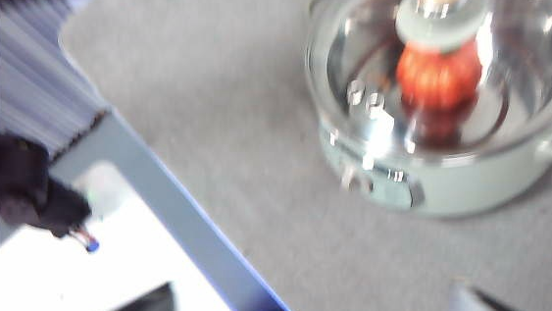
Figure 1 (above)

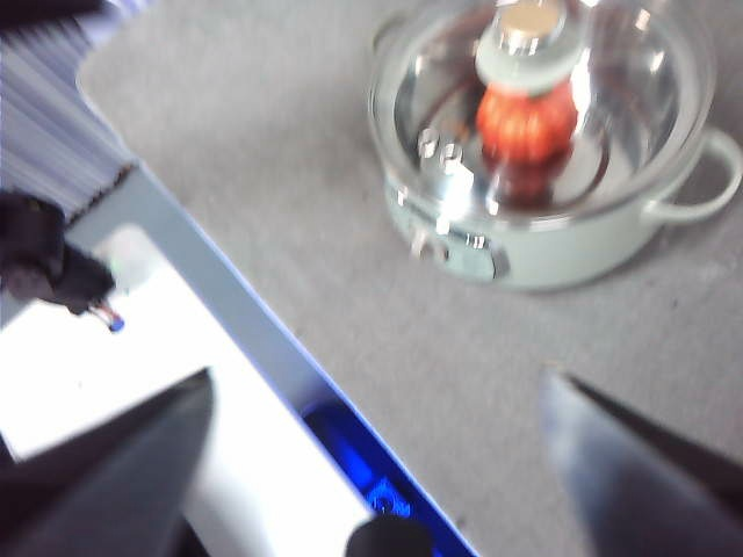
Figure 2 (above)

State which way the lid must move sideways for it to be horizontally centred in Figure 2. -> left
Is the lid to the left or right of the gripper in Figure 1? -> right
